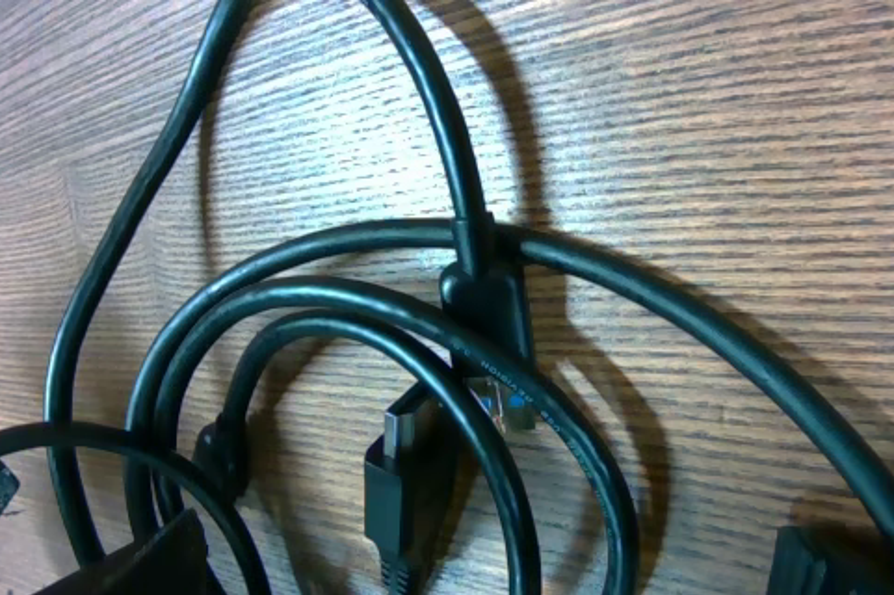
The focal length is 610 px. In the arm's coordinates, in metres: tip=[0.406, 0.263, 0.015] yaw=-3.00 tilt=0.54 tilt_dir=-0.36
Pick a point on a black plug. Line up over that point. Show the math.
Black plug: at (404, 488)
Spot straight below the gripper: (538, 513)
Offset right in the picture ~ -0.025 m
Offset up in the picture ~ 0.002 m
Picture right, in the arm's axes = (cos(yaw), sin(yaw)) = (cos(-3.00), sin(-3.00)) = (-0.990, -0.141)
Picture up, in the arm's axes = (-sin(yaw), cos(yaw)) = (0.141, -0.990)
Move = offset right * picture right + offset up * picture up = -0.025 * (-0.990, -0.141) + 0.002 * (0.141, -0.990) = (0.025, 0.002) m
Target = tip + move = (0.406, 0.263) + (0.025, 0.002) = (0.431, 0.265) m
Length of the move = sqrt(0.025**2 + 0.002**2) = 0.025 m
Lined up before the move (within 0.02 m)? 0.025 >= 0.02, so no
